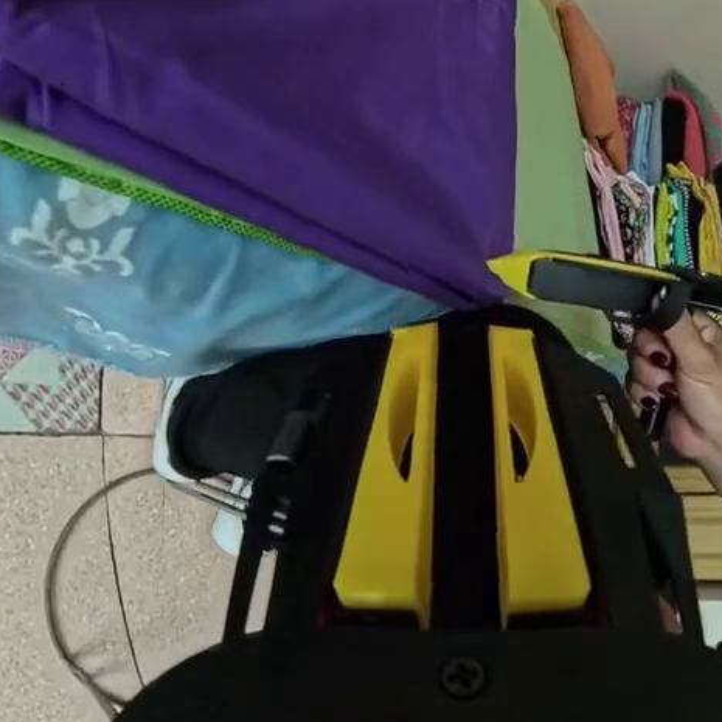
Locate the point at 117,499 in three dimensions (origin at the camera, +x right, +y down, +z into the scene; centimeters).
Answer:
(-34.6, 18.8, 55.3)

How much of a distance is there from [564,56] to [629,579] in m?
0.970

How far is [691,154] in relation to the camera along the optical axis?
848 mm

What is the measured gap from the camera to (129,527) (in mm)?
561

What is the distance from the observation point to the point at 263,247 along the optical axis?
0.558 ft

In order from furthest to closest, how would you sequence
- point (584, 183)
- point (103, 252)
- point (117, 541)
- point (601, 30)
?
point (601, 30)
point (584, 183)
point (117, 541)
point (103, 252)

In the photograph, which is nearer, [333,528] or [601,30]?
[333,528]

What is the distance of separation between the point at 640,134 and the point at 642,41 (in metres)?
0.279

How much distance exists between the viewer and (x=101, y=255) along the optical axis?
146 mm

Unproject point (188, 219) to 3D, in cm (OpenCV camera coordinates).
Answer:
(-6.2, -4.8, 14.4)

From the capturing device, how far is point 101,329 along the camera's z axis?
0.770ft

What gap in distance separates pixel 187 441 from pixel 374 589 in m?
0.434

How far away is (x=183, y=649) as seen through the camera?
58.9cm

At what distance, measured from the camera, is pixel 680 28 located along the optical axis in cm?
72.2

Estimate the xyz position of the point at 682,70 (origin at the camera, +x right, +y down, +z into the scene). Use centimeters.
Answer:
(90.9, -88.2, 86.8)

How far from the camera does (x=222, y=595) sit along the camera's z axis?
2.143 feet

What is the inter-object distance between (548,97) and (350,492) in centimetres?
71.0

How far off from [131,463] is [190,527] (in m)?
0.135

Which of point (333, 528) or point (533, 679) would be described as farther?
point (333, 528)

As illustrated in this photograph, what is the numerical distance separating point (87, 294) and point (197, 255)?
0.057 m

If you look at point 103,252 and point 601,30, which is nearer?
point 103,252

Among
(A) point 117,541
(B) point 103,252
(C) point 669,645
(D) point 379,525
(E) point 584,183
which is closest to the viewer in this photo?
(C) point 669,645

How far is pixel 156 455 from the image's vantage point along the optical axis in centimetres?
56.1
